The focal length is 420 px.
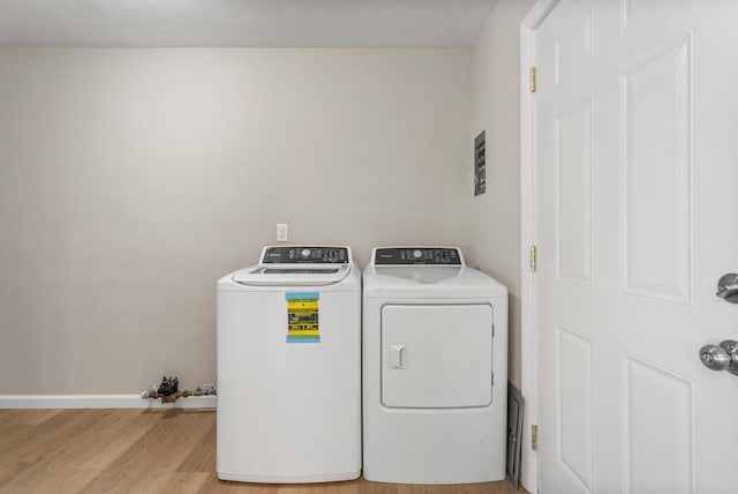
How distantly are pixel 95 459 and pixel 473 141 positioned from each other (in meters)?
2.64

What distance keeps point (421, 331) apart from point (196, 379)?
1613mm

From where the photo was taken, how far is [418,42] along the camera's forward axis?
2.54 m

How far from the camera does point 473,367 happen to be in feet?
5.91

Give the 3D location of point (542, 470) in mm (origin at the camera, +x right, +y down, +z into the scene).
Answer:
(698, 898, 1691)

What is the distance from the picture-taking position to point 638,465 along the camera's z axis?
111cm

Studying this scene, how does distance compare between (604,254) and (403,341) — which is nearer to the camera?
(604,254)

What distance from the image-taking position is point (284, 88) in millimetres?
2617

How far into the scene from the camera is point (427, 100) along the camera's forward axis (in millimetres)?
2631

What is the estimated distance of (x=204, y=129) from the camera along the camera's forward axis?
2.61 m

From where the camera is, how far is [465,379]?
1800 mm

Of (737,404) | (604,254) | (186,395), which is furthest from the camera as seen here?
(186,395)

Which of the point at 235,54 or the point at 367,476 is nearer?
the point at 367,476

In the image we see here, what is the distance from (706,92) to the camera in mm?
874

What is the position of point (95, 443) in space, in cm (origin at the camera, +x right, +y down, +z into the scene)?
(-142, 102, 217)

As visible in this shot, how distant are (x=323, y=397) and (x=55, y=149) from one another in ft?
7.53

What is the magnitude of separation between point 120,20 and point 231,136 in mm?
806

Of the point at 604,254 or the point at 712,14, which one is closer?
the point at 712,14

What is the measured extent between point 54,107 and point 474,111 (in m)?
2.59

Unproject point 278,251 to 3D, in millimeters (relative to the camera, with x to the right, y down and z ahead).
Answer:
(-524, 23, 2432)

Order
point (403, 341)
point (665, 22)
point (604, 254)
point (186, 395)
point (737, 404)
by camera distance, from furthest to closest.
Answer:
point (186, 395) → point (403, 341) → point (604, 254) → point (665, 22) → point (737, 404)

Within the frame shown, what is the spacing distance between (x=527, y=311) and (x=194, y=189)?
2.05m

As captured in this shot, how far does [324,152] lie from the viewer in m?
2.63
